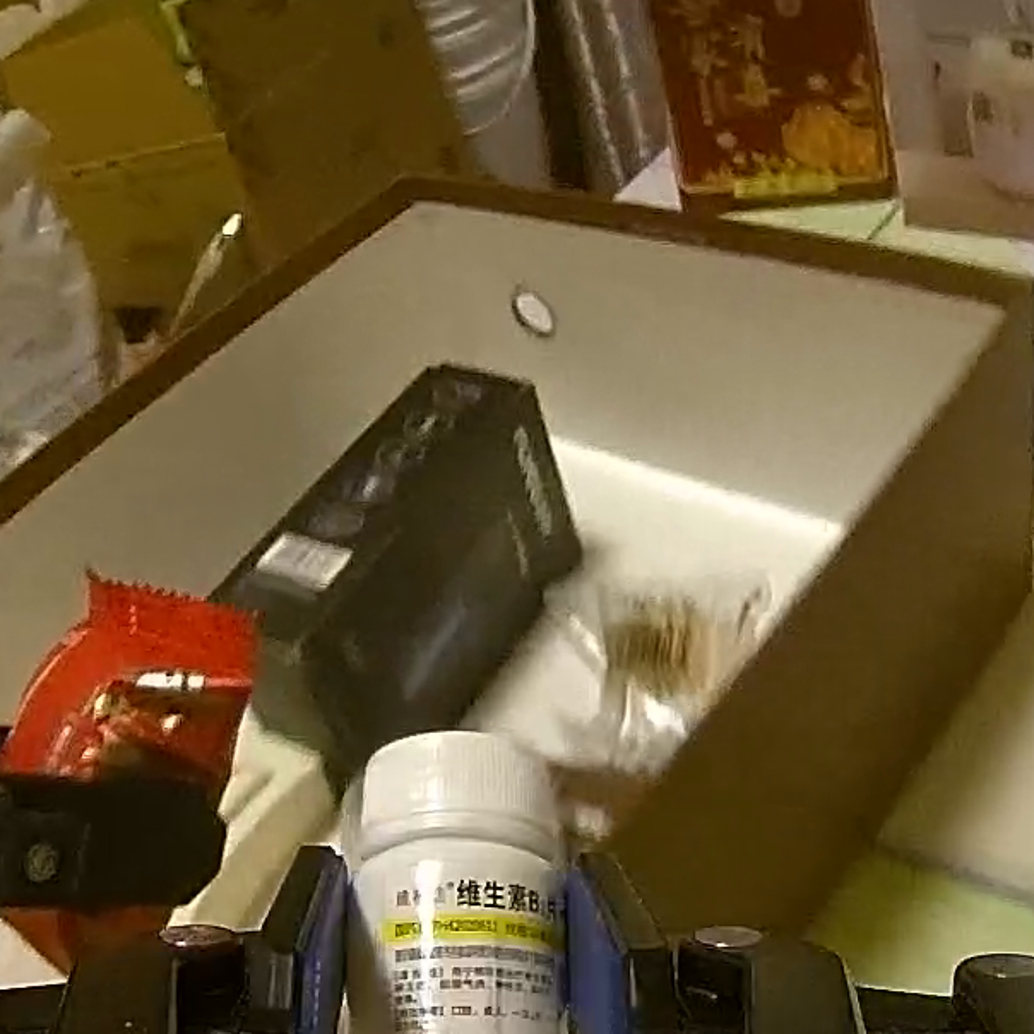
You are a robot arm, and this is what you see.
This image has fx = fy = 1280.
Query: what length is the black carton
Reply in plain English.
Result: Best guess, 13.0 centimeters.
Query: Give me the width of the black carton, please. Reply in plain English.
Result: Approximately 8.6 centimeters.
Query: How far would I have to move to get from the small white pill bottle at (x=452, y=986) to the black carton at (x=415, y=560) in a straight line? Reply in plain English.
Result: Best guess: 25.7 centimeters.
